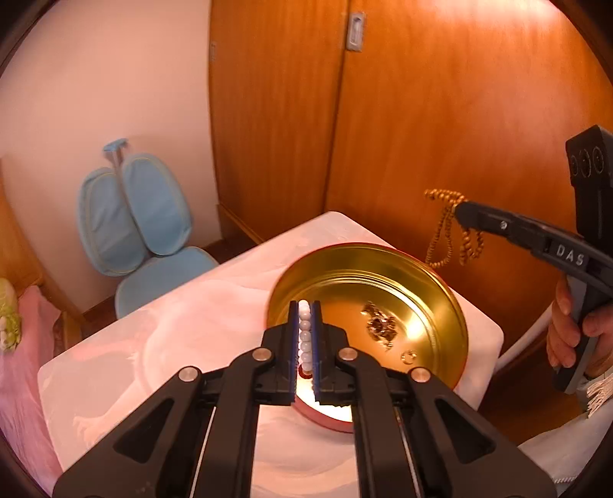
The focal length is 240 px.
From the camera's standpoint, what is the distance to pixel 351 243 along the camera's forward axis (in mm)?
358

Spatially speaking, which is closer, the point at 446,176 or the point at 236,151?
the point at 446,176

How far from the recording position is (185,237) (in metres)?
0.82

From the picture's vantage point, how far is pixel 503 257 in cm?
34.9

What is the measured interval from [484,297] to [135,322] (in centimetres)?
69.8

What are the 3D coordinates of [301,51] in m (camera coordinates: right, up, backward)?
(-0.008, 0.510, -0.439)

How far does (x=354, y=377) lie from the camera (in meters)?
0.07

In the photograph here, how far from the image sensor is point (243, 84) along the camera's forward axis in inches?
25.74

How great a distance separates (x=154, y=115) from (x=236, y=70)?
0.42 meters

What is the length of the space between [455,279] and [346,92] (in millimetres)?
506

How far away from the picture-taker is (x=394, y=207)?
51.4 centimetres

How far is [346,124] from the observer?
50.1cm

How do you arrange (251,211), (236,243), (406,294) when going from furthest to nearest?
1. (236,243)
2. (251,211)
3. (406,294)

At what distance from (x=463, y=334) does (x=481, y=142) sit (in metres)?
0.33

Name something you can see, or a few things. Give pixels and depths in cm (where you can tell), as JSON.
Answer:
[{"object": "round gold tin", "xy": [441, 307], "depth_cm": 32.2}, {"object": "brown beads", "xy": [448, 228]}, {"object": "pale pink cloth", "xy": [184, 326], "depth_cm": 31.2}, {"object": "light blue chair", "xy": [146, 238], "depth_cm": 73.1}, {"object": "ring", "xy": [409, 356]}]

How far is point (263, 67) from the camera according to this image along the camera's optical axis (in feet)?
1.81

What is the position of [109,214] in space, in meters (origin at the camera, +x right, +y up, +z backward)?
(-0.654, 0.124, -0.579)

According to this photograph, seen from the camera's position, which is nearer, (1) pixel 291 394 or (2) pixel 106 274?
(1) pixel 291 394
